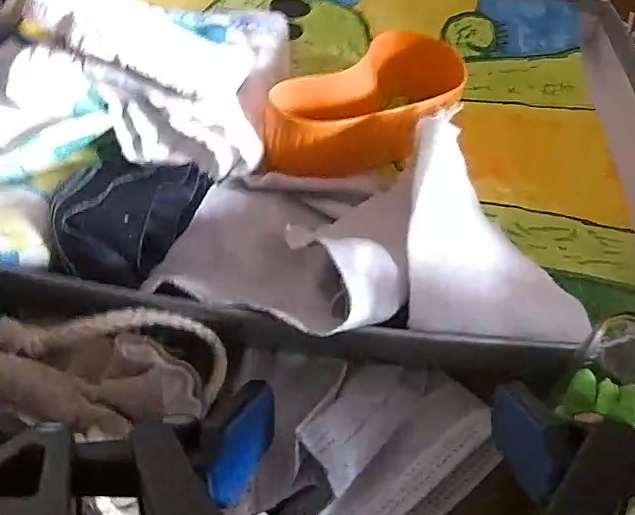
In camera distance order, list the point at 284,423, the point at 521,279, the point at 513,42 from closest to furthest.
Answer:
the point at 284,423, the point at 521,279, the point at 513,42

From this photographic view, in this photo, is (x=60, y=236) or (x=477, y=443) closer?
(x=477, y=443)

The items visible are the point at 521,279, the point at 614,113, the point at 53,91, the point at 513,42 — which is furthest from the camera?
the point at 513,42

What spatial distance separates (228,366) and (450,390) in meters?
0.070

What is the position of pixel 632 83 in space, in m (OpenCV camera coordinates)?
(0.167, -0.095, 0.272)

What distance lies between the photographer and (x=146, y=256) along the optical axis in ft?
0.662

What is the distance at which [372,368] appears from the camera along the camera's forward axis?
6.94 inches

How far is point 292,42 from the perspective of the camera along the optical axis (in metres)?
0.308

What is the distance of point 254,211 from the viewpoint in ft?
0.731

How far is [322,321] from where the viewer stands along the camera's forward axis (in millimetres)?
169

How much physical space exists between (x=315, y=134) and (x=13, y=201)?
12.2 cm

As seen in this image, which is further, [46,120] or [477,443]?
[46,120]

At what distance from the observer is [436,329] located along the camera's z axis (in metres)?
0.176

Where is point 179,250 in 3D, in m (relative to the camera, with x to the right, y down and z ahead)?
(-0.050, -0.003, 0.209)

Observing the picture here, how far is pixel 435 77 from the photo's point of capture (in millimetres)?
244

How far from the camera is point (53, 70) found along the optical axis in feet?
0.655

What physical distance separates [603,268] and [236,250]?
149mm

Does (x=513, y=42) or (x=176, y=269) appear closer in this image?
(x=176, y=269)

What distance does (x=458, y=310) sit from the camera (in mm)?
179

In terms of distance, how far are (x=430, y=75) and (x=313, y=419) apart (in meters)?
0.162

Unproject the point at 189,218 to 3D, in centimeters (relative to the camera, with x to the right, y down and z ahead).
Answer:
(-4.8, -1.4, 21.6)

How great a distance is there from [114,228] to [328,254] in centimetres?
7.7

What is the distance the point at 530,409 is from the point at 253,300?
9.5 cm
